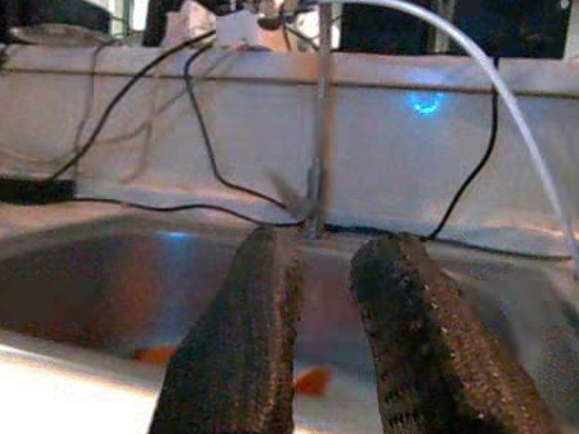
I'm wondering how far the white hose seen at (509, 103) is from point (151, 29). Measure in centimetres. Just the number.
63.5
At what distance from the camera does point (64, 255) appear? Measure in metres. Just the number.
0.568
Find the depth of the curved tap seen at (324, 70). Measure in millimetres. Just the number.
619
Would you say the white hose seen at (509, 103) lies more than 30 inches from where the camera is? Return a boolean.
False
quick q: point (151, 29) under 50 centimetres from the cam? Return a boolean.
False
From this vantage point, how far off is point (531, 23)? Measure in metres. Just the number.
0.646
